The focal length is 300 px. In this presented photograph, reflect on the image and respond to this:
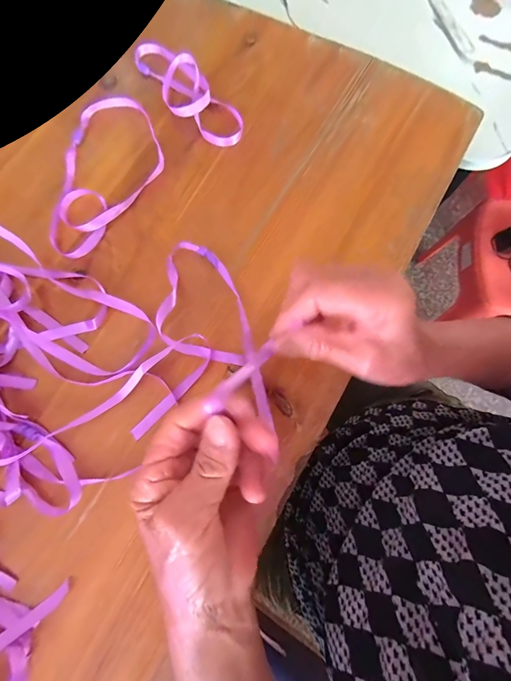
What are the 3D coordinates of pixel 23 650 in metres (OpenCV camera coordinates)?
(-0.173, 0.230, 0.227)

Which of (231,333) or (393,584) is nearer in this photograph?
(393,584)

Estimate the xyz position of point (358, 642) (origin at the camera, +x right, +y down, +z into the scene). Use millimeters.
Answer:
(66, 195, 196)

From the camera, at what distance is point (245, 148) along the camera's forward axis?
1.084ft

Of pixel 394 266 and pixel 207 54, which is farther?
pixel 207 54

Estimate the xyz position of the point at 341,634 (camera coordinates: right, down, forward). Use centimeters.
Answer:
(5.9, 20.0, 20.8)

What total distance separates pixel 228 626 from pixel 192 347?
0.627ft

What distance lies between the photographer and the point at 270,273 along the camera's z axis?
306 millimetres

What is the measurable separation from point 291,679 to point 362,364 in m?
0.311

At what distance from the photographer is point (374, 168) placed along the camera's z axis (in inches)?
12.69

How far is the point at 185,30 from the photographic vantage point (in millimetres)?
364

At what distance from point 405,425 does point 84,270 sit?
36.9 cm

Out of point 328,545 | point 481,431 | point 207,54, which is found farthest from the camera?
point 207,54

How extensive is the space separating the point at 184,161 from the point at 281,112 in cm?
12.2

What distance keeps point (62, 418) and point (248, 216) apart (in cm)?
27.0

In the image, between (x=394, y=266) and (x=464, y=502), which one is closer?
(x=464, y=502)

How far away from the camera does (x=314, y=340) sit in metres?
0.188

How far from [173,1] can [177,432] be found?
0.501 meters

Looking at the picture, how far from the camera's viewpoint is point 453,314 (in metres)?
0.869

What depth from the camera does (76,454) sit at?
0.857 ft

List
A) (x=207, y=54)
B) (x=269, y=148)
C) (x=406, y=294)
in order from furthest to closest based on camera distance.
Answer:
(x=207, y=54) → (x=269, y=148) → (x=406, y=294)

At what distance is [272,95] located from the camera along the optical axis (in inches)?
13.65

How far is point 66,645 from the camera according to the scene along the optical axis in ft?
0.789
